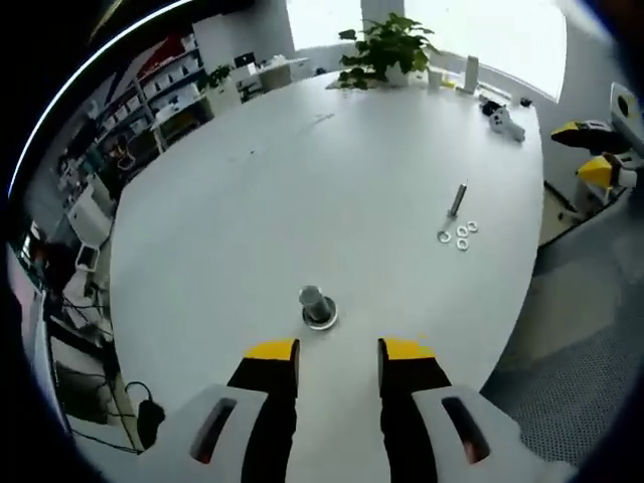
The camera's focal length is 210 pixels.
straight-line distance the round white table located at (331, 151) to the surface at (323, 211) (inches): 6.8
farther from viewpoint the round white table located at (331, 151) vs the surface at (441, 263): round white table located at (331, 151)
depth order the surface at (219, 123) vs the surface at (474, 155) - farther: surface at (219, 123)
